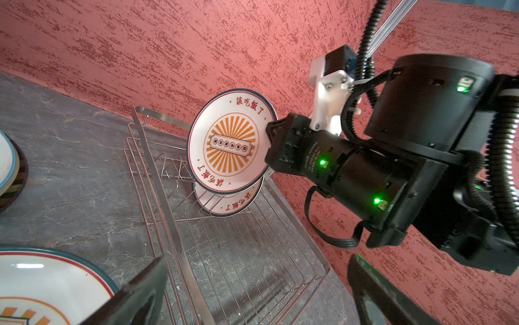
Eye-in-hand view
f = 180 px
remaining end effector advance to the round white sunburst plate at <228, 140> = 25.7 cm
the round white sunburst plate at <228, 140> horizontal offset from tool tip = left: 5.0 cm
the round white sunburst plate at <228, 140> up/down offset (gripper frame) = down: 3.1 cm
